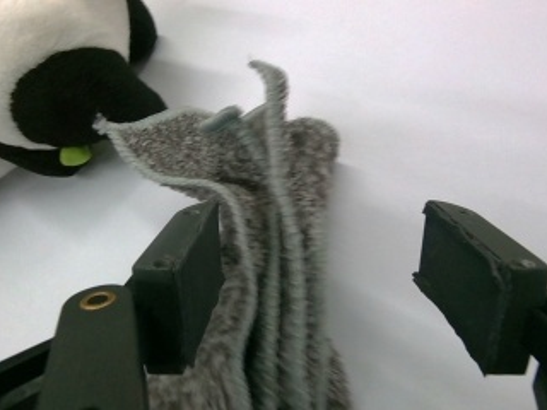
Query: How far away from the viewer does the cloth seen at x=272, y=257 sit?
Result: Depth: 0.163 m.
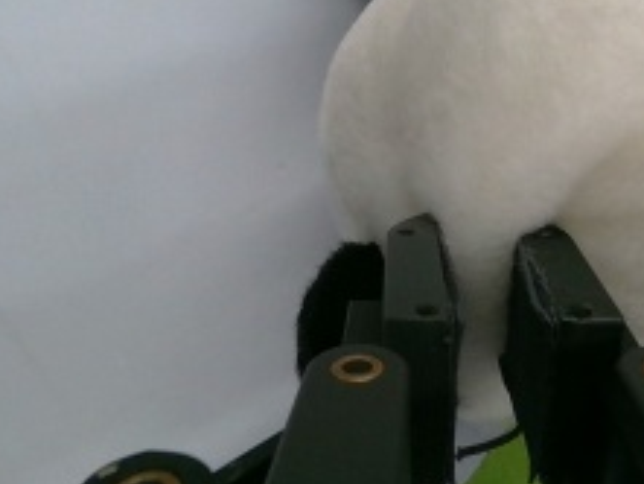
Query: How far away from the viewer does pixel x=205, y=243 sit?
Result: Depth: 0.182 m.
